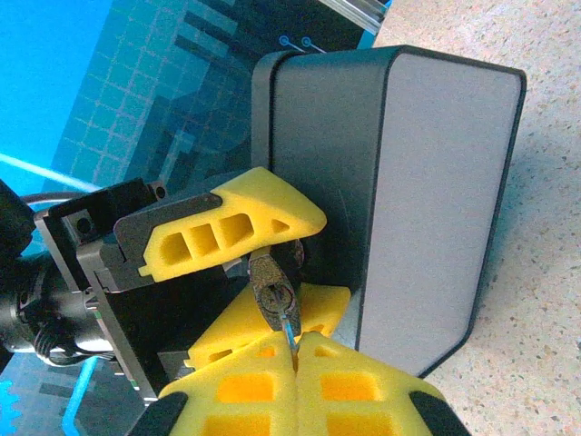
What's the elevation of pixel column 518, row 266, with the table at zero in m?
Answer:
0.000
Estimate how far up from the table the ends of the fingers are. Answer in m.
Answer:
0.165
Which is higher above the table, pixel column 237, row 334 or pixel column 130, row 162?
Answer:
pixel column 130, row 162
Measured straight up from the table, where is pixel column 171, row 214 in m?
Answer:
0.206
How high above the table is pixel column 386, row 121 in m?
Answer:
0.153
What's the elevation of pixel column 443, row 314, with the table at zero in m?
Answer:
0.053
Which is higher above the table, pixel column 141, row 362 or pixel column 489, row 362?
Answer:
pixel column 141, row 362
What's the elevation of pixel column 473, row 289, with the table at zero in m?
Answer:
0.030
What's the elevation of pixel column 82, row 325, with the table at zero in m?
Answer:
0.223
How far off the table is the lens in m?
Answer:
0.208
